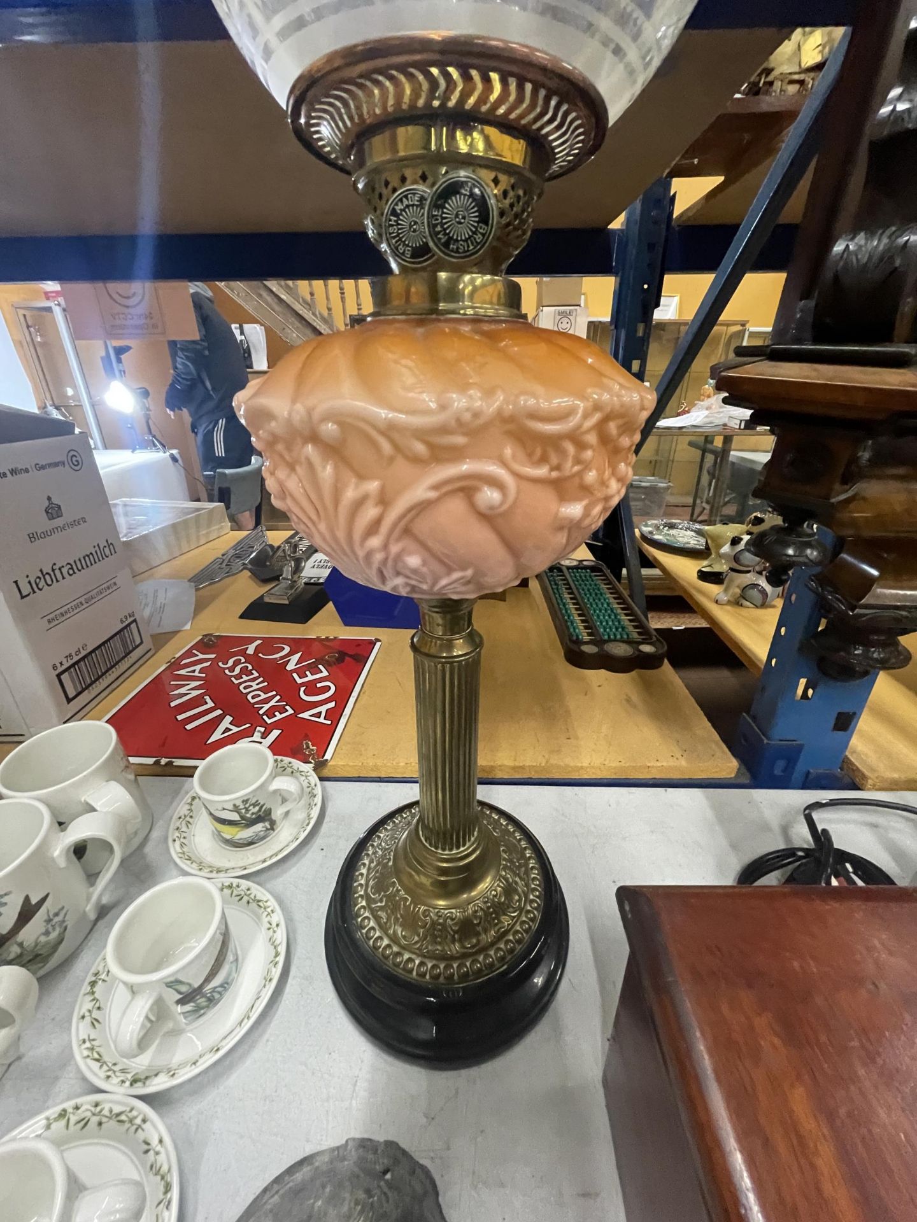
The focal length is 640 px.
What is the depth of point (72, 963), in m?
0.328
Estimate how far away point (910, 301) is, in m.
0.269
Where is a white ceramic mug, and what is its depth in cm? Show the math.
Location: (171, 960)
Edges: (135, 1056), (199, 879)
Apparent size = √((199 − 135)² + (1056 − 879)²) = 188 px
Actual size ≈ 8.7 cm
Depth = focal length × actual size / apparent size = 640 × 8.7 / 188 = 29.6 cm
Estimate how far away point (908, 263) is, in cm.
26.4
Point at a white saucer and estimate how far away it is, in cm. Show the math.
Location: (206, 1033)
Edges: (91, 1079), (284, 928)
Apparent size = √((284 − 91)² + (1079 − 928)²) = 245 px
Actual size ≈ 11.4 cm
Depth = focal length × actual size / apparent size = 640 × 11.4 / 245 = 29.8 cm
